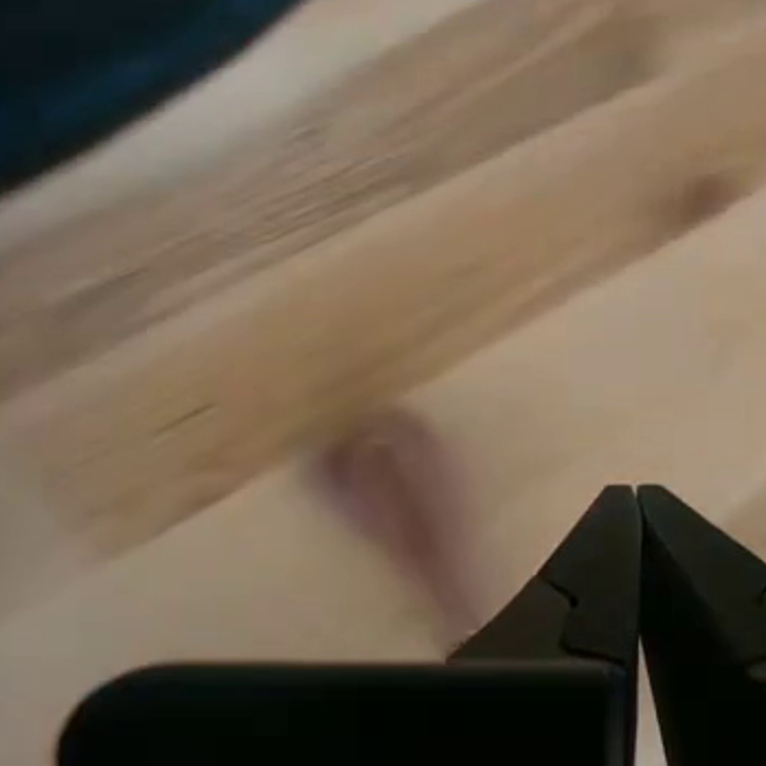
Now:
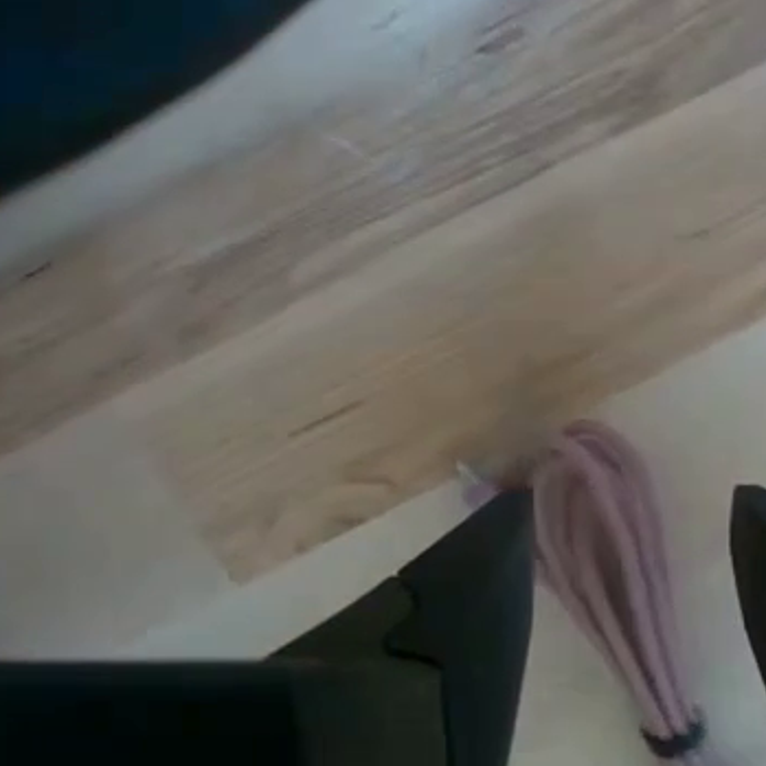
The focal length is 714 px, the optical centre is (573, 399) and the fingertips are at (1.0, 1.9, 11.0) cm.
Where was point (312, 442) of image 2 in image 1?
[172, 438]
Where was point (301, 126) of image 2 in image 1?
[156, 192]
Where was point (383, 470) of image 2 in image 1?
[228, 460]
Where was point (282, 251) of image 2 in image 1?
[137, 288]
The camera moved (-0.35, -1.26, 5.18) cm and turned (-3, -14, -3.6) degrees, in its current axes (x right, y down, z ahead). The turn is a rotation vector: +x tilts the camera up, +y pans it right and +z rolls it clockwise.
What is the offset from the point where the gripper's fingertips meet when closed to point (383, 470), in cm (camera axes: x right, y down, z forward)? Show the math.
Match in image 1: (228, 460)
Lens distortion: small
Corrected for the turn = (228, 460) rotated by (3, 14, 3.6) degrees = (423, 404)
Disparity in y = 404 − 470 = -66 px
Pixels from centre = 404 − 399 = 5 px
Depth = (focal length × move down − pixels from centre × move ahead) ÷ disparity = (714 × (-1.26) − 5 × 5.18) ÷ (-66) = (-899.64 − 25.9) ÷ (-66) = -925.54 ÷ (-66) = 14.0 cm
Right of the camera = (x − centre x) × depth ÷ focal length = (383 − 573) × 14.0 ÷ 714 = -3.7 cm
Down from the camera = (y − centre y) × depth ÷ focal length = (470 − 399) × 14.0 ÷ 714 = 1.4 cm
Offset = (right, down, depth) − fingertips = (-3.7, 1.4, 14.0) − (1.0, 1.9, 11.0) = (-4.7, -0.5, 3.0) cm
If I closed now, would that point be between the fingertips? no
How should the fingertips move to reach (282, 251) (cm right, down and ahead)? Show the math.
Match in image 1: (137, 288)
Lens distortion: small
Corrected for the turn = (137, 288) rotated by (3, 14, 3.6) degrees = (354, 244)
Disparity in x = 354 − 282 = 72 px
Pixels from centre = 354 − 573 = -219 px
Depth = (focal length × move right − pixels from centre × move ahead) ÷ disparity = (714 × (-0.35) − (-219) × 5.18) ÷ 72 = (-249.9 − (-1134.42)) ÷ 72 = 884.52 ÷ 72 = 12.3 cm
Right of the camera = (x − centre x) × depth ÷ focal length = (282 − 573) × 12.3 ÷ 714 = -5.0 cm
Down from the camera = (y − centre y) × depth ÷ focal length = (251 − 399) × 12.3 ÷ 714 = -2.5 cm
Offset = (right, down, depth) − fingertips = (-5.0, -2.5, 12.3) − (1.0, 1.9, 11.0) = (-6.0, -4.4, 1.3) cm
If I closed now, would that point be between the fingertips? no
